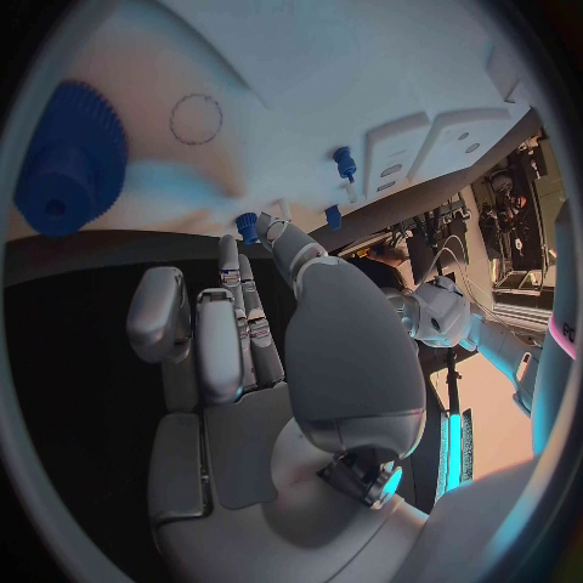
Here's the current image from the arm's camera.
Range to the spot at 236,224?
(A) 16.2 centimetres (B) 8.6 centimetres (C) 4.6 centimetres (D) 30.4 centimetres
A
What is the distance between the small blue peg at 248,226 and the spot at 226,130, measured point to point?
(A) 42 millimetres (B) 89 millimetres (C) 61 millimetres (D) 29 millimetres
B
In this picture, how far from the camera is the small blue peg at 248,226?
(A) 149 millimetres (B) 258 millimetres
A
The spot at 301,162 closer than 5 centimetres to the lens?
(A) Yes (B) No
B
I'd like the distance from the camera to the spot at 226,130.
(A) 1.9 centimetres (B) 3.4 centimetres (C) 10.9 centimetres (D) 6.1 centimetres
D
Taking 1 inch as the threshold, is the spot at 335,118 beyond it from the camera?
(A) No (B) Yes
B
